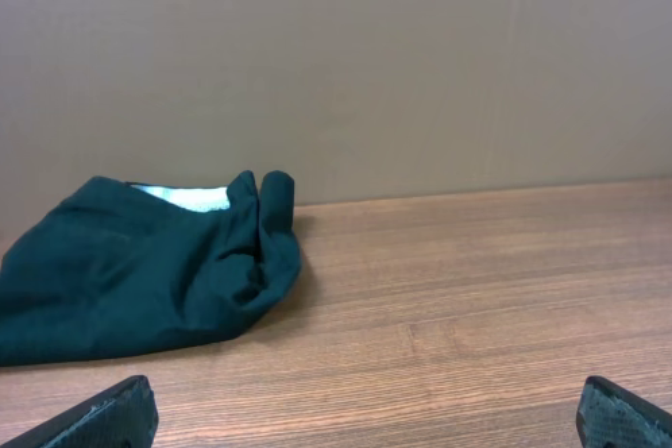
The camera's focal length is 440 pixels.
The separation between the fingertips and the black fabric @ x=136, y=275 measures 15 inches.
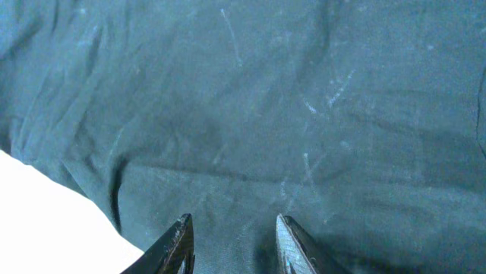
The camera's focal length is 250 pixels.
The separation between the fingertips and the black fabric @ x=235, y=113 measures 4 inches.
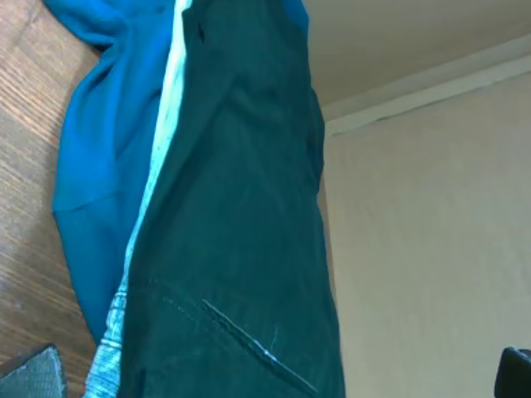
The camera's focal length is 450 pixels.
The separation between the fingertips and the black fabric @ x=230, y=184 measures 9 inches.
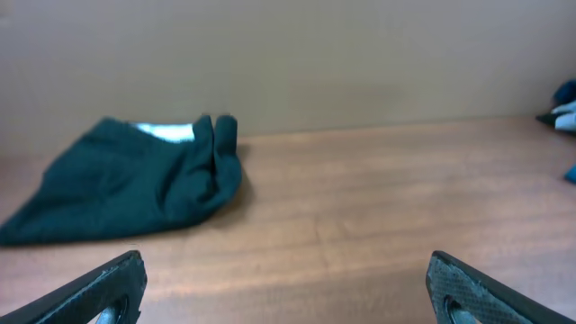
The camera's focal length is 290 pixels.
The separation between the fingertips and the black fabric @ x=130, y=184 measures 15 inches.
